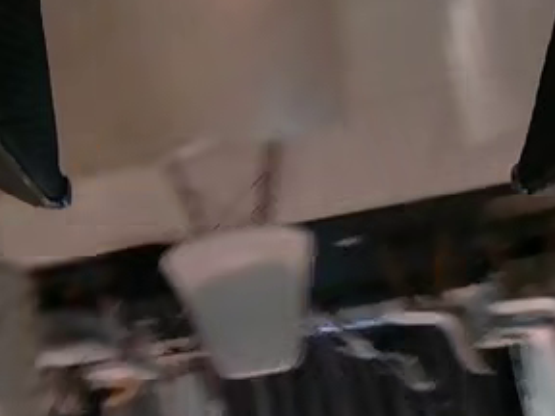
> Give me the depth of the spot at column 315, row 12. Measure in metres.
About 0.444 m.
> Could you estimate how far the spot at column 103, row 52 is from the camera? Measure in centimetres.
About 44.6 cm.
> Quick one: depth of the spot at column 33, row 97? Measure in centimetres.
About 9.0 cm.
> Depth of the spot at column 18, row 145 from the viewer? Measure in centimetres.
About 8.7 cm.
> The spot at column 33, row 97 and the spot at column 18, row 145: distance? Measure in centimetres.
About 0.7 cm.
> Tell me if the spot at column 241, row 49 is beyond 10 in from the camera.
Yes.
